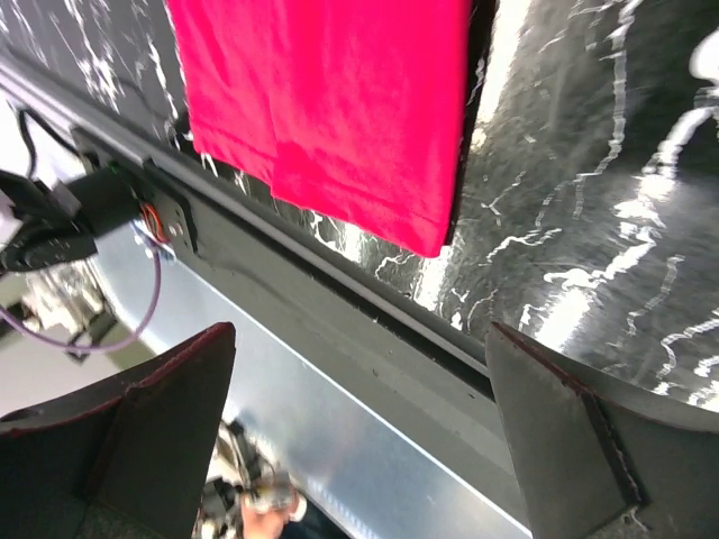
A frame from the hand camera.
Operator: Side offset from my fingertips to the red cloth seen at [330, 100] in mm? A rough figure will do.
Robot: 15 mm left
Operator: Going 300 mm along the direction the fingers point: short of the red cloth seen at [330, 100] still? (Y/N)
Robot: N
